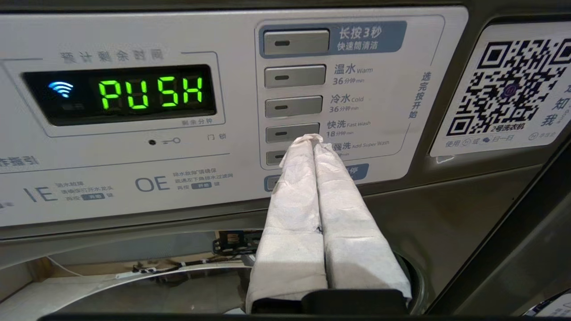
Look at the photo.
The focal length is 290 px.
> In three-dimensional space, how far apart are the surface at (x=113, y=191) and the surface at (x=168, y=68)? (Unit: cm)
About 8.0 cm
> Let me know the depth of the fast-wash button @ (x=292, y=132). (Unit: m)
About 0.141 m
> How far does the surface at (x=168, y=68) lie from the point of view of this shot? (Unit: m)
About 0.111 m
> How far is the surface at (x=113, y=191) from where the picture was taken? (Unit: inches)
About 6.0 in
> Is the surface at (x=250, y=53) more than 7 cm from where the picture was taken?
Yes
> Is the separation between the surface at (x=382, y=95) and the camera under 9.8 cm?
No
